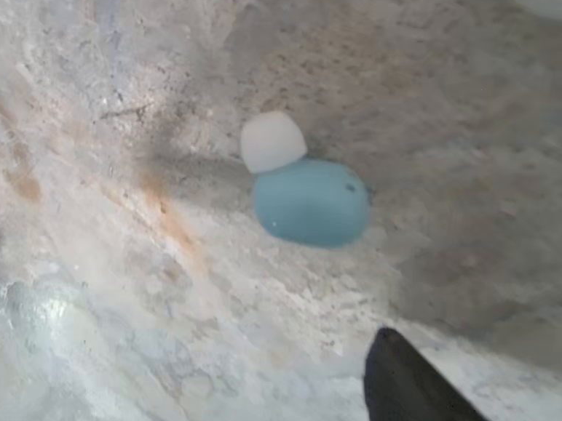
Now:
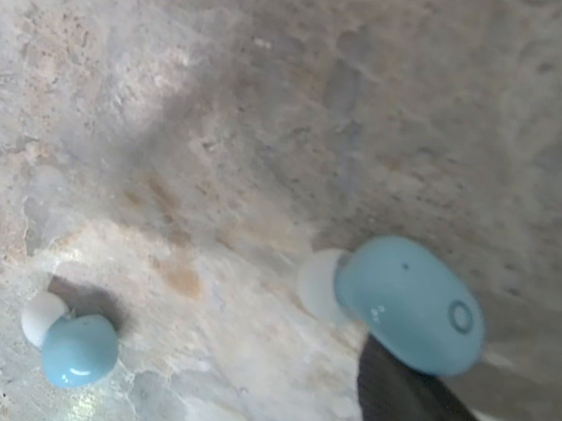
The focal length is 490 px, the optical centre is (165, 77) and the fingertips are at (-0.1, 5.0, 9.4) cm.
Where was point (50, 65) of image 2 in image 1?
out of view
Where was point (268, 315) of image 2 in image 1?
[90, 209]
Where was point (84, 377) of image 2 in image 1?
out of view
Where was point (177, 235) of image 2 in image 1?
[19, 147]
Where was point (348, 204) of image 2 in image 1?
[124, 100]
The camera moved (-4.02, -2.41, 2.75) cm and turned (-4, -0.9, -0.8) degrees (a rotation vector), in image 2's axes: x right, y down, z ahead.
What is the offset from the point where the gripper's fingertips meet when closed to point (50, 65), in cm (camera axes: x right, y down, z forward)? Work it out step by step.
Same point in image 1: out of view, so can't triangulate
Estimated depth ≈ 10.4 cm
Right of the camera = (x - centre x) × depth / focal length = (50 - 165) × 10.4 / 490 = -2.4 cm
Down from the camera = (y - centre y) × depth / focal length = (65 - 77) × 10.4 / 490 = -0.3 cm
Offset = (right, down, depth) - fingertips = (-2.4, -0.3, 10.4) - (-0.1, 5.0, 9.4) = (-2.3, -5.3, 1.0) cm
Is that point where the fingertips would close? no
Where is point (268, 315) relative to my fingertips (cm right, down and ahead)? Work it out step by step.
Same point in image 1: (90, 209)
Lens distortion: small
With the camera's turn undone = (90, 209) rotated by (4, 0.9, 0.8) degrees = (97, 172)
Parallax in x = 97 - 268 = -171 px
Pixels from centre = 97 - 165 = -68 px
Depth = (focal length × move right - pixels from centre × move ahead) / parallax = (490 × (-4.02) - (-68) × 2.75) / (-171) = (-1969.8 - (-187)) / (-171) = -1782.8 / (-171) = 10.4 cm
Right of the camera ≈ 2.2 cm
Down from the camera ≈ 4.7 cm
Offset = (right, down, depth) - fingertips = (2.2, 4.7, 10.4) - (-0.1, 5.0, 9.4) = (2.3, -0.3, 1.0) cm
Is that point where the fingertips would close? maybe
